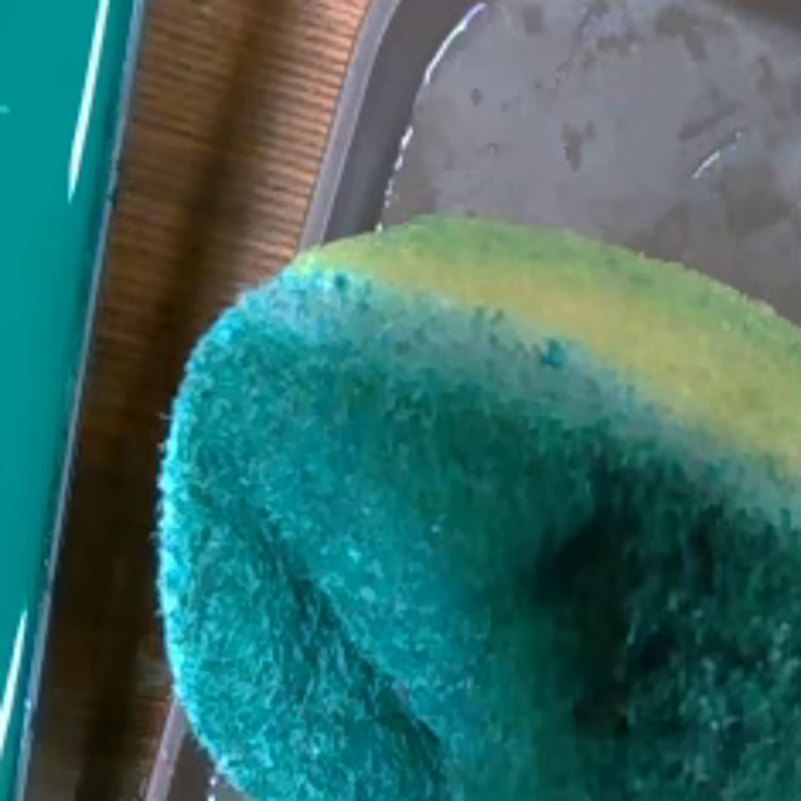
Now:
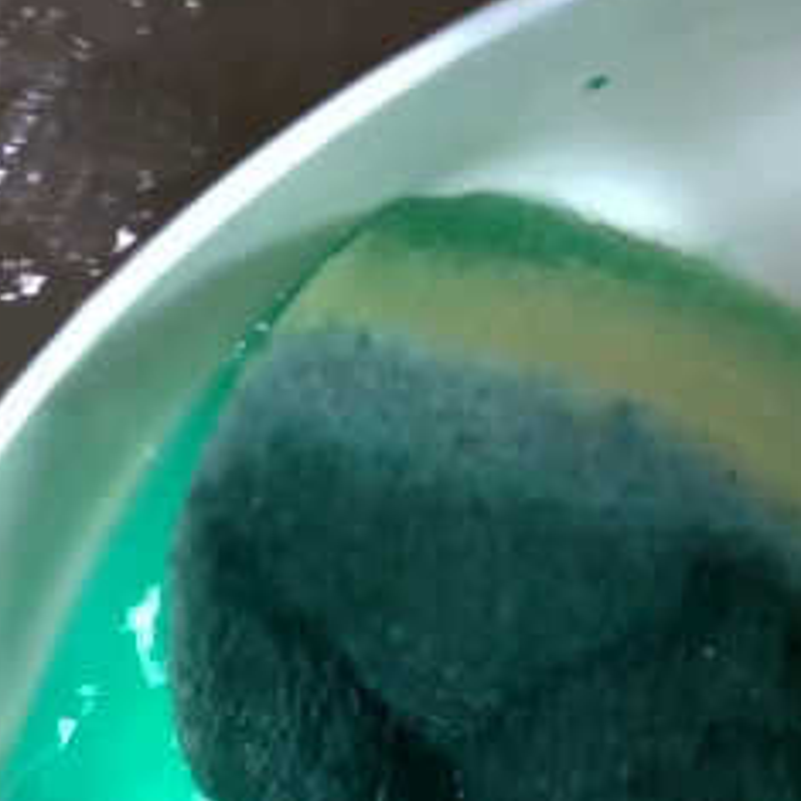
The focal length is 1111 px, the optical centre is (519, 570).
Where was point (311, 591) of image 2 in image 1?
moved
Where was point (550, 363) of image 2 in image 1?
moved
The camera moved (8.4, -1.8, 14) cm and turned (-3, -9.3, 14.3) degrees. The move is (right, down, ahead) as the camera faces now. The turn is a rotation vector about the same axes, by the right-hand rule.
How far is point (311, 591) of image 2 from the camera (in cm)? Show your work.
Same point in image 1: it moved, so can't triangulate
Depth ≈ 7.6 cm
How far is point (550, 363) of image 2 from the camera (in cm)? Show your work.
Same point in image 1: it moved, so can't triangulate
Depth ≈ 7.2 cm
